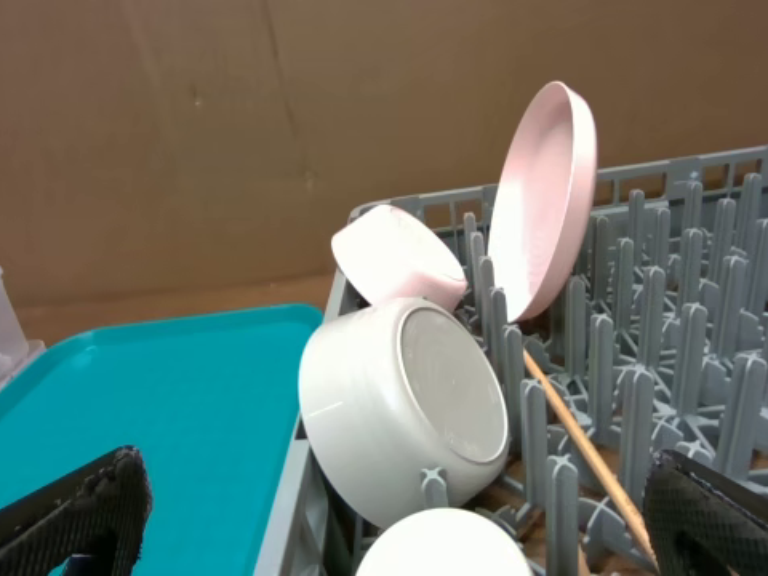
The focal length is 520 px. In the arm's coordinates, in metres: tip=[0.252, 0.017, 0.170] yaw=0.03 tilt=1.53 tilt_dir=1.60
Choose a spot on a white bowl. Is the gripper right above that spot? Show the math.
White bowl: at (400, 392)
Spot straight below the gripper: below the picture
Offset right in the picture ~ -0.007 m
Offset up in the picture ~ 0.105 m
Picture right, in the arm's axes = (cos(yaw), sin(yaw)) = (cos(0.03), sin(0.03)) = (1.000, 0.030)
Picture up, in the arm's axes = (-sin(yaw), cos(yaw)) = (-0.030, 1.000)
Move = offset right * picture right + offset up * picture up = -0.007 * (1.000, 0.030) + 0.105 * (-0.030, 1.000) = (-0.010, 0.105) m
Target = tip + move = (0.252, 0.017) + (-0.010, 0.105) = (0.242, 0.122) m
Length of the move = sqrt((-0.010)**2 + 0.105**2) = 0.105 m
Lined up (within 0.02 m)? 0.105 >= 0.02, so no
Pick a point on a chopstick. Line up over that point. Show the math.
Chopstick: at (631, 514)
Spot straight below the gripper: below the picture
Offset right in the picture ~ 0.089 m
Offset up in the picture ~ 0.097 m
Picture right, in the arm's axes = (cos(yaw), sin(yaw)) = (cos(0.03), sin(0.03)) = (1.000, 0.030)
Picture up, in the arm's axes = (-sin(yaw), cos(yaw)) = (-0.030, 1.000)
Move = offset right * picture right + offset up * picture up = 0.089 * (1.000, 0.030) + 0.097 * (-0.030, 1.000) = (0.086, 0.100) m
Target = tip + move = (0.252, 0.017) + (0.086, 0.100) = (0.338, 0.117) m
Length of the move = sqrt(0.086**2 + 0.100**2) = 0.132 m
Lined up before the move (within 0.02 m)? 0.132 >= 0.02, so no
